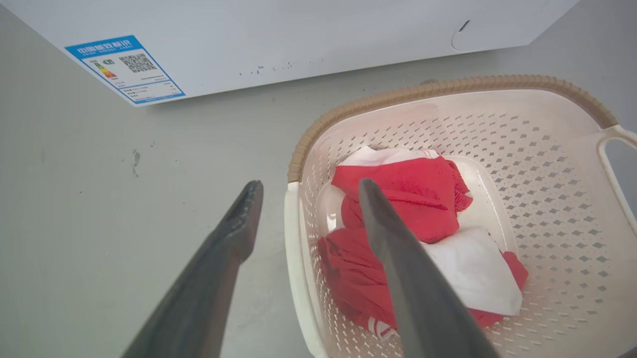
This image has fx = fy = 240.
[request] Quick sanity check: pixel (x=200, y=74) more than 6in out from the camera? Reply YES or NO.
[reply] YES
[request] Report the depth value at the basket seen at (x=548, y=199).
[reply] 10.8in
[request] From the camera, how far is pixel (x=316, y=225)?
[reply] 11.3in
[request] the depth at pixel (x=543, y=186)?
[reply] 10.9in
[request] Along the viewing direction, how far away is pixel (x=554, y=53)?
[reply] 16.5in
